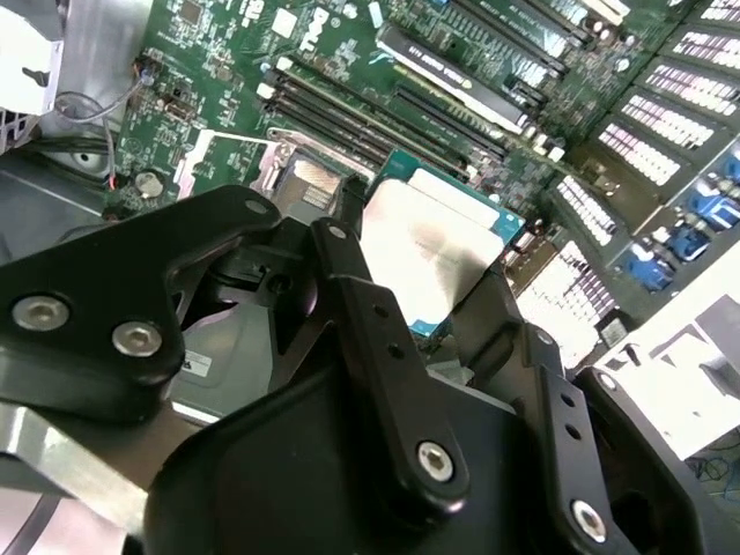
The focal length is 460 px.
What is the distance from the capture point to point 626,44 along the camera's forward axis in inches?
10.71

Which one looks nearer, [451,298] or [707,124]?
[451,298]

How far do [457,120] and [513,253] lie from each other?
0.109 metres

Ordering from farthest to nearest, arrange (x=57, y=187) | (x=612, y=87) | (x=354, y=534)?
(x=57, y=187) > (x=612, y=87) > (x=354, y=534)

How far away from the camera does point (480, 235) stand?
14.5 cm

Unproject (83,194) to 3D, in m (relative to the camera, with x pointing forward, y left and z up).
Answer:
(0.350, 0.220, 0.062)

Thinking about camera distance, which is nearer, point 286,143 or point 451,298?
point 451,298

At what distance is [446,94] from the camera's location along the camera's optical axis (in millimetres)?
234

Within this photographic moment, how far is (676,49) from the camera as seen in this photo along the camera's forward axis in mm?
267

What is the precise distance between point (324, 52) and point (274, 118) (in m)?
0.054

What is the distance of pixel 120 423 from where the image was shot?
64 mm

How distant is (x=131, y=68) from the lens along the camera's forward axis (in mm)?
307

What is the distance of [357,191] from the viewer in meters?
0.148

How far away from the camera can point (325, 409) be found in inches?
2.85

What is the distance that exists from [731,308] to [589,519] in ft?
1.170

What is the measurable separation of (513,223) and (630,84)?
0.717 feet

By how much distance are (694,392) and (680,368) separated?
0.164ft

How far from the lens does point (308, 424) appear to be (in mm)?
68

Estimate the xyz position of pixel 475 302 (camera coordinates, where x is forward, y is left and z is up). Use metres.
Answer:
(0.146, -0.034, -0.009)

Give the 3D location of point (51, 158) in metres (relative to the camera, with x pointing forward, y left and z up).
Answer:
(0.345, 0.242, 0.088)

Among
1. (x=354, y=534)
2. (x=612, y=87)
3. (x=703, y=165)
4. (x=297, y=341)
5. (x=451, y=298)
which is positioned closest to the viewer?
(x=354, y=534)

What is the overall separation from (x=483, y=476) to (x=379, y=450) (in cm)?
2.2
